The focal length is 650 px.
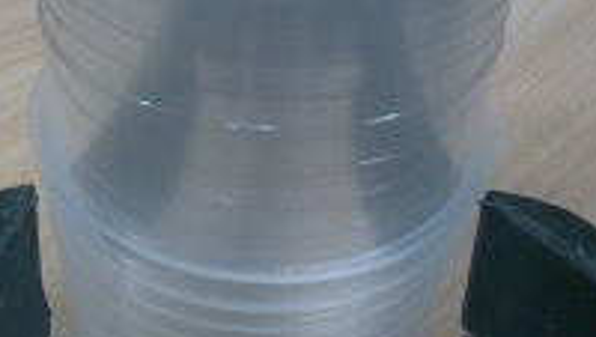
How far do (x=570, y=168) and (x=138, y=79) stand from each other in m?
0.215

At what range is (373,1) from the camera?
2.79 inches

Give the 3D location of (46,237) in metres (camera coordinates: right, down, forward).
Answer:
(-0.083, 0.022, 0.203)

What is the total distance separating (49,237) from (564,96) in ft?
0.702

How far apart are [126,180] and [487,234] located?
54 millimetres

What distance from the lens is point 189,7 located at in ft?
0.221

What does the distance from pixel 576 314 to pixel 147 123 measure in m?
0.056

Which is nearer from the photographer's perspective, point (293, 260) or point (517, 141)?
point (293, 260)

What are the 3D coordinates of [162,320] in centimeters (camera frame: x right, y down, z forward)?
(-2.0, 2.2, 9.2)

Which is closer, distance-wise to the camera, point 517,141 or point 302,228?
point 302,228

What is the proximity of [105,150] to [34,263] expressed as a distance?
24 mm

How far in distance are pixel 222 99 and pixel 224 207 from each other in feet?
0.049

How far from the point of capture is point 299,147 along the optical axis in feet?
0.255

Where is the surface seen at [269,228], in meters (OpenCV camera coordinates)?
(-0.004, 0.008, 0.083)

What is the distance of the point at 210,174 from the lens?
0.258ft

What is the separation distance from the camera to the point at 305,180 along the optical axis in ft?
0.264

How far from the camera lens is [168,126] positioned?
0.076m

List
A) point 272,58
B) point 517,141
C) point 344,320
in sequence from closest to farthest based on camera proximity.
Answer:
point 272,58 < point 344,320 < point 517,141

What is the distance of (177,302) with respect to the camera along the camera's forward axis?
88mm

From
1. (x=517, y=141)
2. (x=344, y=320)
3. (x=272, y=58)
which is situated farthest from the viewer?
(x=517, y=141)

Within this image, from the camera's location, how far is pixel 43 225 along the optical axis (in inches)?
8.13

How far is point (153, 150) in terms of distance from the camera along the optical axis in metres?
0.078
